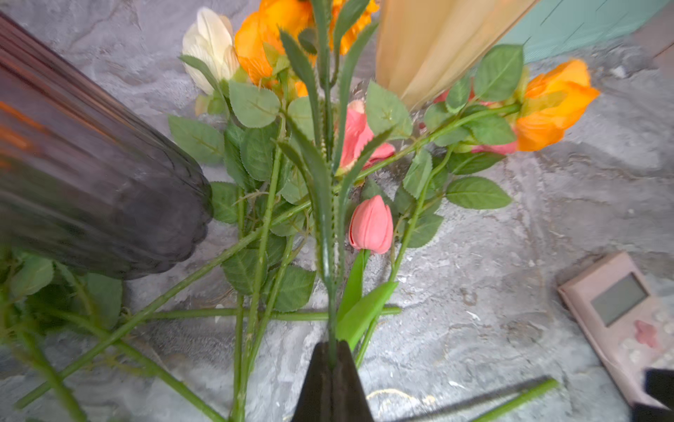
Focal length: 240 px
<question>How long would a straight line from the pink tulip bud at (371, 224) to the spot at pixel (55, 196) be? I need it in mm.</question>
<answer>About 169 millimetres</answer>
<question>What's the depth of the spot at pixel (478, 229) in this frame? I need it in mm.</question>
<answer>About 229 millimetres</answer>
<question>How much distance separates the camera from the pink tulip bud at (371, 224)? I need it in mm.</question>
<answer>About 183 millimetres</answer>
